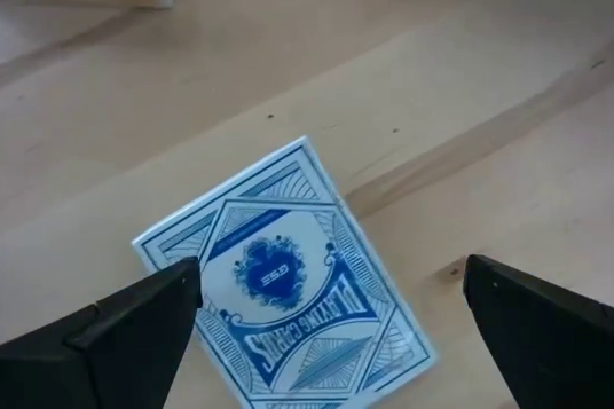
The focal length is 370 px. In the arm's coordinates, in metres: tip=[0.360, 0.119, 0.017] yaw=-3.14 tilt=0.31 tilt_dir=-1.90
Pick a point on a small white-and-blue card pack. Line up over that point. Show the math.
Small white-and-blue card pack: pixel (289, 277)
Spot straight below the gripper: (328, 261)
Offset right in the picture ≈ -0.013 m
Offset up in the picture ≈ -0.006 m
Picture right, in the arm's axes = (cos(yaw), sin(yaw)) = (cos(-3.14), sin(-3.14)) = (-1.000, -0.002)
Picture up, in the arm's axes = (-sin(yaw), cos(yaw)) = (0.002, -1.000)
Move = offset right × picture right + offset up × picture up = -0.013 × (-1.000, -0.002) + (-0.006) × (0.002, -1.000) = (0.013, 0.006) m
Target = tip + move = (0.360, 0.119) + (0.013, 0.006) = (0.373, 0.125) m
Distance to move = √(0.013² + 0.006²) = 0.014 m
Lined up already (within 0.02 m)? 0.014 < 0.02, so yes
